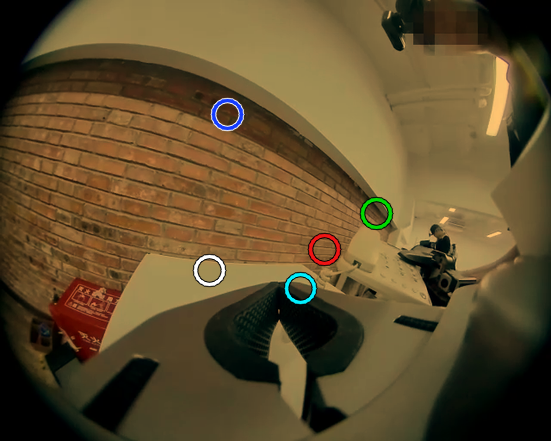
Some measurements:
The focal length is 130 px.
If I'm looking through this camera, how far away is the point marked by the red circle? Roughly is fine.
~89 cm.
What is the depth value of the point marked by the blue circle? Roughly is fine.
~40 cm.
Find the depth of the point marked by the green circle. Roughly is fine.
~137 cm.
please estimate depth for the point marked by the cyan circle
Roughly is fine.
~9 cm.
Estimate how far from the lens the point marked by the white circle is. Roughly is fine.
~43 cm.
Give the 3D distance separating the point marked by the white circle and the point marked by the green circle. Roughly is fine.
~178 cm.
